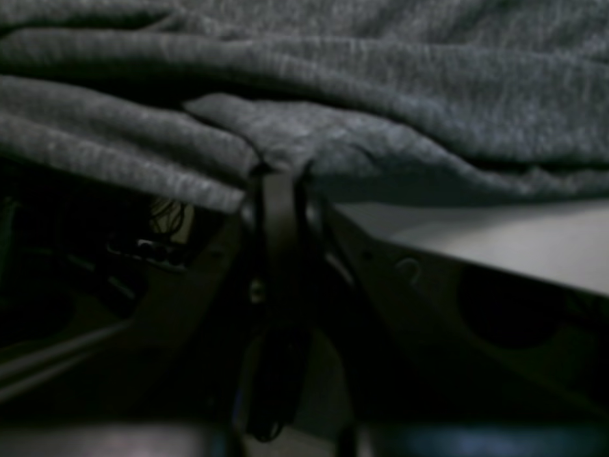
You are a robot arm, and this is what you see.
**Question:** How far is point [338, 251] to the t-shirt @ [398, 91]? A rough figure will do.
**Answer:** about 80 millimetres

**Question:** How far back from point [450, 443] is point [606, 61] along the optical axis? A rough figure will do.
**Answer:** about 99 millimetres

**Question:** Is the t-shirt @ [398, 91] nearer to the point the photo was taken from than point [222, 257]? (yes/no)
**Answer:** no

